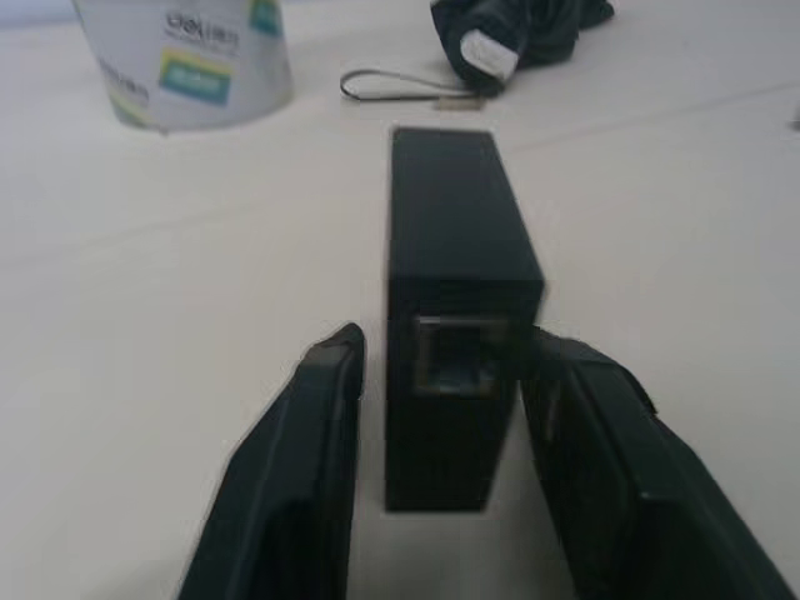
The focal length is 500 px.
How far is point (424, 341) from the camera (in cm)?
7.4
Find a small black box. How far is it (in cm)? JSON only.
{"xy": [456, 250], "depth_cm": 7.6}
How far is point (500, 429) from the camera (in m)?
0.09
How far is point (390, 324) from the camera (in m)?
0.07
